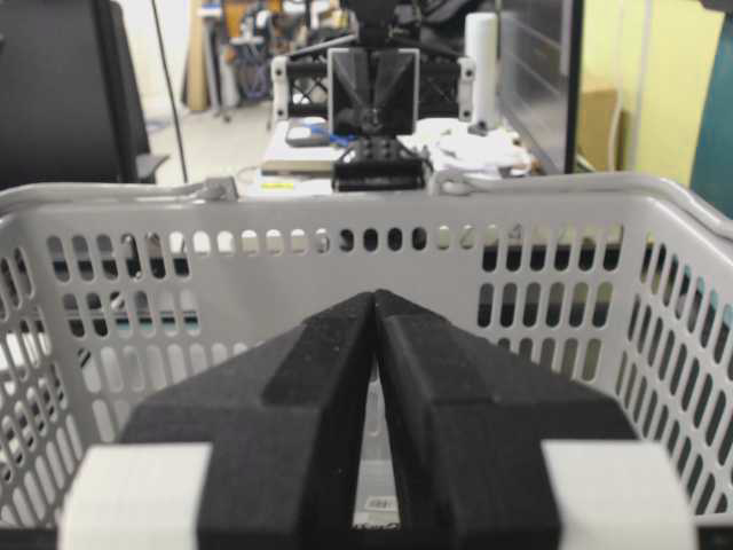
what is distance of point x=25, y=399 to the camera 380 millimetres
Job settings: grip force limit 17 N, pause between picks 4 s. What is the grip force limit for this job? 17 N
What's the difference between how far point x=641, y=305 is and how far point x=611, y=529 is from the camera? 328 millimetres
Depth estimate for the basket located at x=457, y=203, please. 400 millimetres
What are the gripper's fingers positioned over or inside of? The fingers are over the grey plastic basket.
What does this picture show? It shows a black robot gripper pointing into a grey slotted basket, with lab-like equipment in the background.
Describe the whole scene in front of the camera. A black gripper with white patches on its fingers reaches into a light grey plastic basket with slotted sides. Behind the basket is a cluttered work area with black mechanical equipment, a dark screen on the right and a yellow wall. The room looks like a lab or workshop.
